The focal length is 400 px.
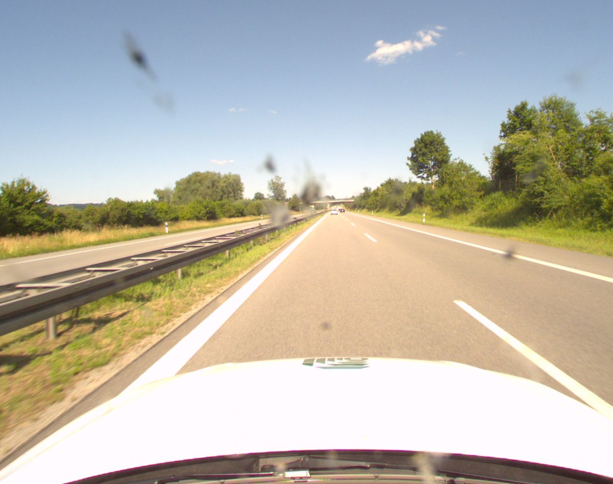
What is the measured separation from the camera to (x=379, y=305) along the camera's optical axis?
6339mm

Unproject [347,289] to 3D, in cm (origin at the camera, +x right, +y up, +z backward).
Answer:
(81, -86, -757)

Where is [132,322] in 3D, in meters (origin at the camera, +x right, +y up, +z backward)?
(-2.30, -1.05, -5.65)

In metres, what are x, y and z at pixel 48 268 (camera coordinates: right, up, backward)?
(-8.24, -0.78, -13.62)

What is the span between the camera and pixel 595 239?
16342mm

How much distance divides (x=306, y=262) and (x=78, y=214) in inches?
1499

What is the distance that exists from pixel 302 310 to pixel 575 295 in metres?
4.63

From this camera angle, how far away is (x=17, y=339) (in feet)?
17.0

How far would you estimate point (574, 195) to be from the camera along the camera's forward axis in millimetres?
21335

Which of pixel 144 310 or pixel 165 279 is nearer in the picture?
pixel 144 310

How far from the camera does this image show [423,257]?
1208 centimetres

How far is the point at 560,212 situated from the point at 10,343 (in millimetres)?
24455

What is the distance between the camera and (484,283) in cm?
784

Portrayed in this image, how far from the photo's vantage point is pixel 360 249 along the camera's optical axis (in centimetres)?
1475

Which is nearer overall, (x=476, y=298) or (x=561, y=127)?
(x=476, y=298)

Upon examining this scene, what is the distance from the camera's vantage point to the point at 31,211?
115 feet

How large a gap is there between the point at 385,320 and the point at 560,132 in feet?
91.5

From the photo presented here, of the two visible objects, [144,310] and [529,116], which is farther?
[529,116]

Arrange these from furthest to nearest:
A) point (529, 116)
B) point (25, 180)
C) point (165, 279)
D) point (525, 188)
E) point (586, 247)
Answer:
point (25, 180)
point (529, 116)
point (525, 188)
point (586, 247)
point (165, 279)

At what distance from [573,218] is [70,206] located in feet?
143

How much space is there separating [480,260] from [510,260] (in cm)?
79

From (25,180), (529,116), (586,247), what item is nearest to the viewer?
(586,247)

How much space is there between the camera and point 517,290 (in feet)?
23.1
